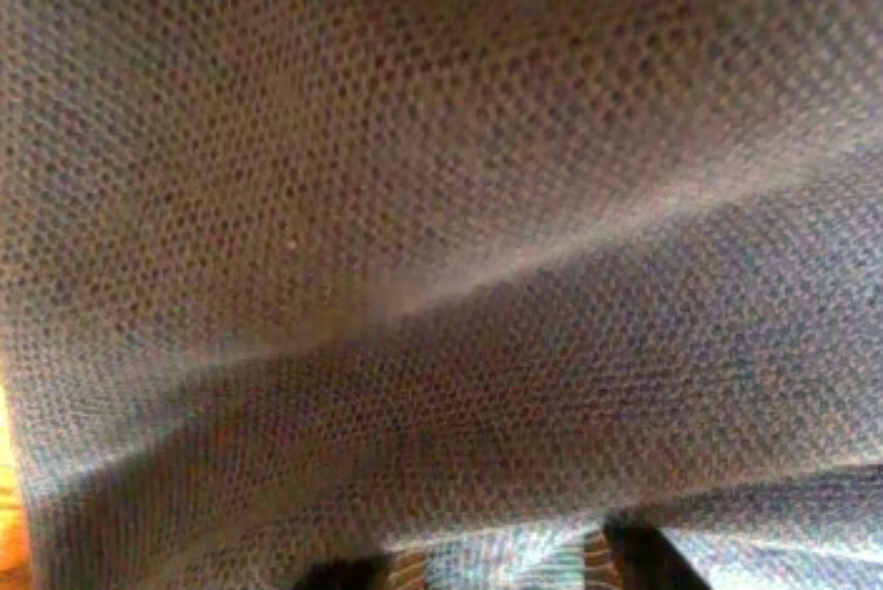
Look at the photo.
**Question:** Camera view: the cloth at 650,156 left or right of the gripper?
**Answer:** right

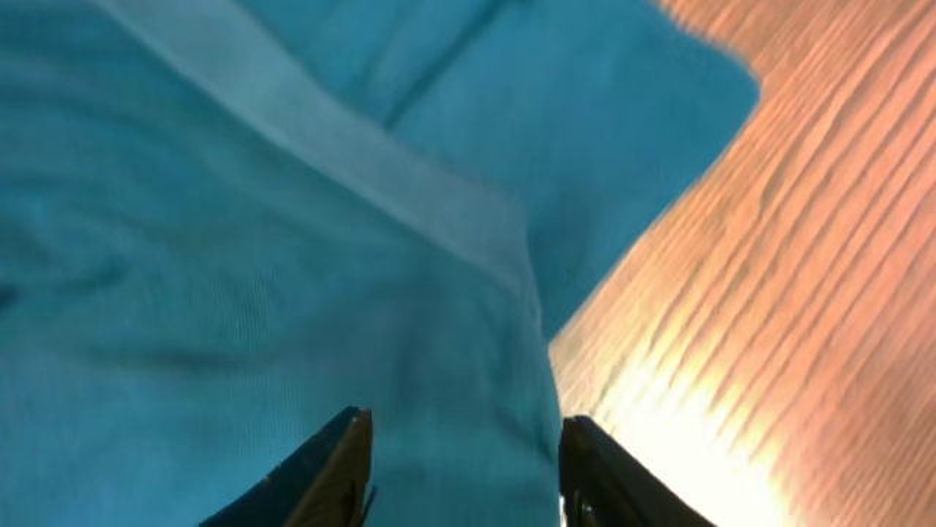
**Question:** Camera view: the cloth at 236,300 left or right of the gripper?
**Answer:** left

